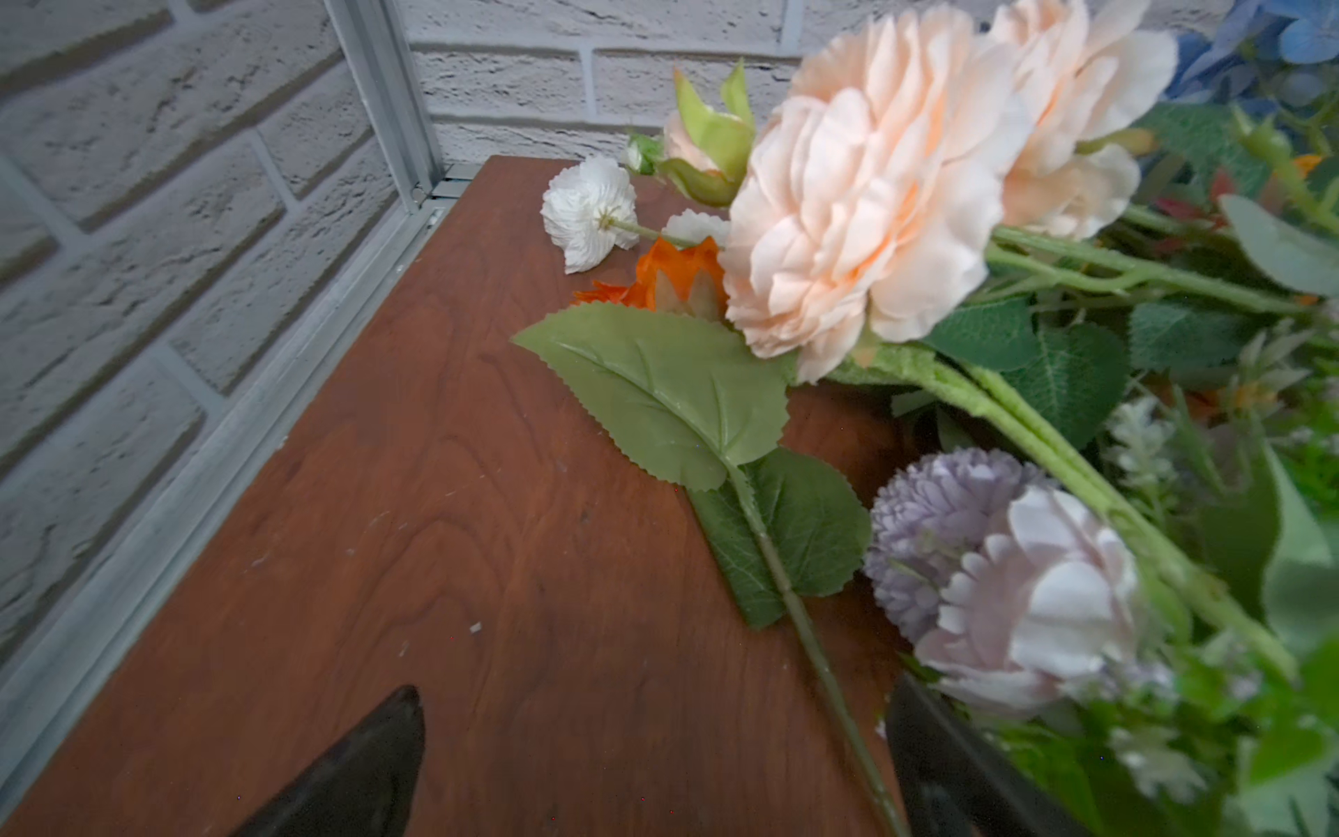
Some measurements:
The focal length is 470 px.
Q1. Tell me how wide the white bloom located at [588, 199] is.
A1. 5.8 cm

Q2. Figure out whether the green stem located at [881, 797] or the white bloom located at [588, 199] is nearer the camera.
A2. the green stem

